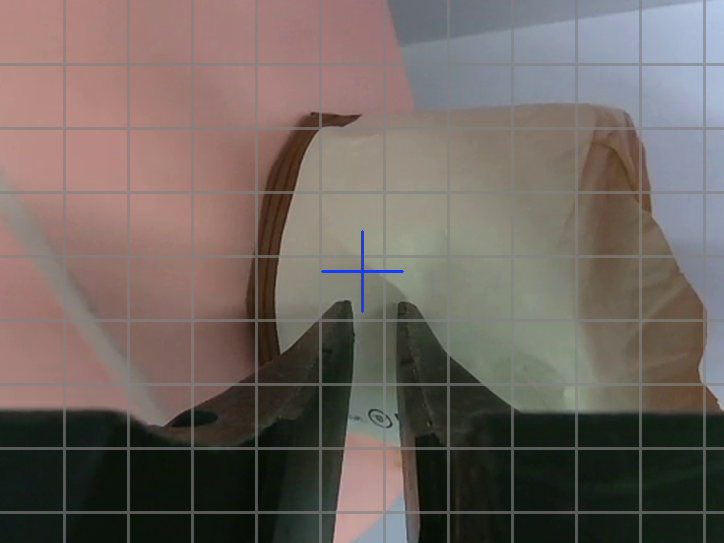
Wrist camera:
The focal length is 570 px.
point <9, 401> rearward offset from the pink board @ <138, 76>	13.8 cm
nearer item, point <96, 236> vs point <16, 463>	point <16, 463>
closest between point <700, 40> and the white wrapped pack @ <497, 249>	the white wrapped pack @ <497, 249>
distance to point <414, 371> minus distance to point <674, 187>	-23.8 cm
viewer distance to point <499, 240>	14.7 cm
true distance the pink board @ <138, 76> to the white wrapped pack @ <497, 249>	10.6 cm
